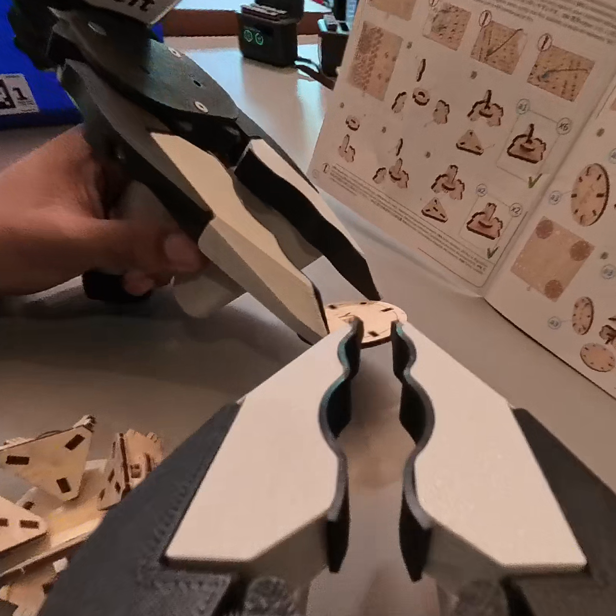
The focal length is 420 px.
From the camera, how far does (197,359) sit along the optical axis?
0.239 metres

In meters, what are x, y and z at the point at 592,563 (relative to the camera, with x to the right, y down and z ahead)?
(0.042, 0.038, 0.053)

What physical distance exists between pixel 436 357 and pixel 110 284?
0.672 ft

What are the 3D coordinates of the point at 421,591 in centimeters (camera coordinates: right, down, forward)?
(4.4, 10.9, 14.4)

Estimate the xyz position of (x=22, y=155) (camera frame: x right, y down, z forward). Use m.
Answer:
(-0.227, -0.118, 0.417)

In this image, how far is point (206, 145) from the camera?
0.221 meters

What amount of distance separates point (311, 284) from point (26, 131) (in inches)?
15.52

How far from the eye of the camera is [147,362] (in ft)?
0.780

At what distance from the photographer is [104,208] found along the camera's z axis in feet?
0.734

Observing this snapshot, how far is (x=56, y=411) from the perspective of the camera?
0.706 ft

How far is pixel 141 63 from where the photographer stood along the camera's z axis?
20.2 cm

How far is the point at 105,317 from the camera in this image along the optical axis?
0.867 feet

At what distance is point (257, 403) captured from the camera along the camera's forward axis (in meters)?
0.096

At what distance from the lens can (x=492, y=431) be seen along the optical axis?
0.080 metres
